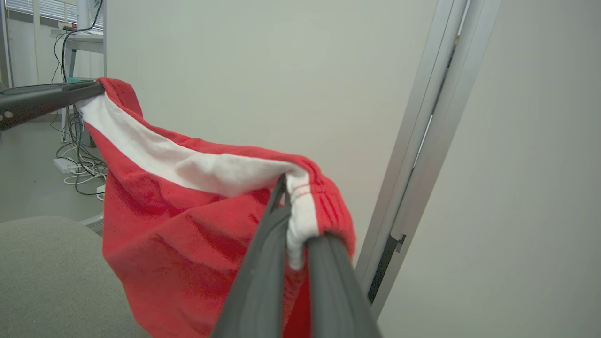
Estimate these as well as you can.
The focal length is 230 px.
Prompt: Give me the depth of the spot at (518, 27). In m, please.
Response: Roughly 0.262 m

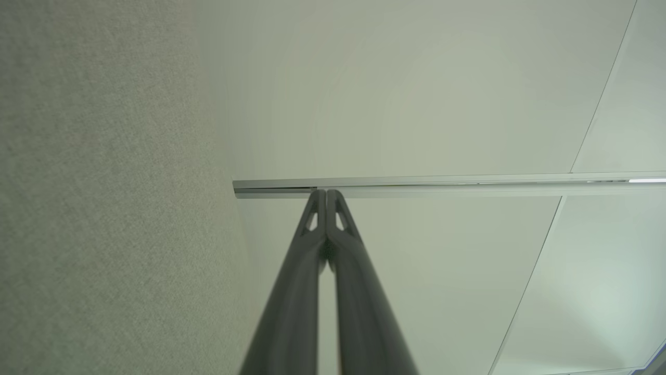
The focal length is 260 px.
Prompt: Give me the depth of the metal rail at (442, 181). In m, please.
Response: Roughly 0.738 m

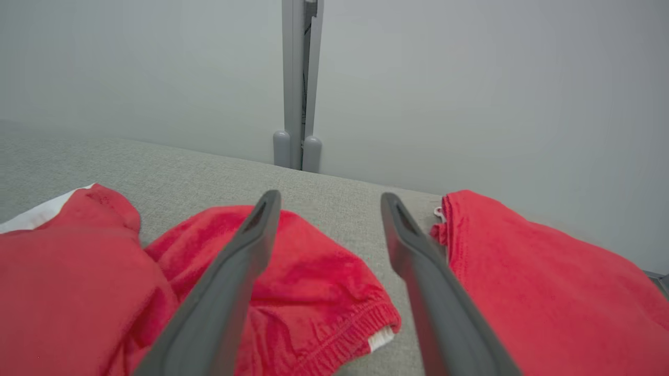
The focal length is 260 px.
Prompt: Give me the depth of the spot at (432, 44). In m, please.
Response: Roughly 0.413 m

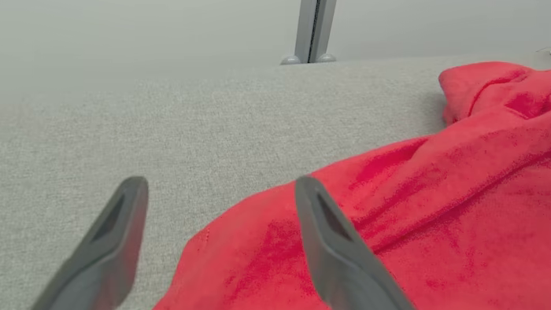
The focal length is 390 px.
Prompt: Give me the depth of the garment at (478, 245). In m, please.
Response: Roughly 0.213 m

